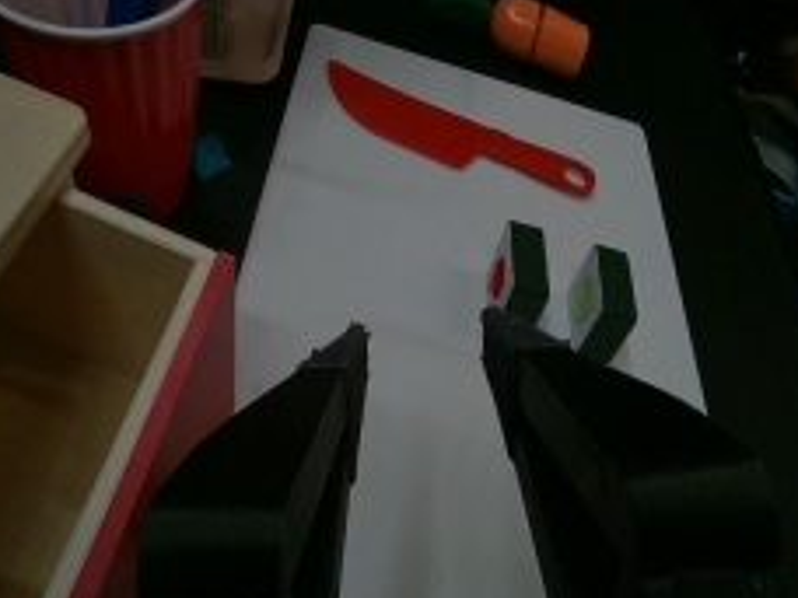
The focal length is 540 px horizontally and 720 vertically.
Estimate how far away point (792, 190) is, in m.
0.754
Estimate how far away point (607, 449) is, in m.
0.079
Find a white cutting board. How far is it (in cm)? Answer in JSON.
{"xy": [376, 260], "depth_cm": 32.1}
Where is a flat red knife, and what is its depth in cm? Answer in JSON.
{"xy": [442, 127], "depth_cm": 38.5}
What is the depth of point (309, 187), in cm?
33.7
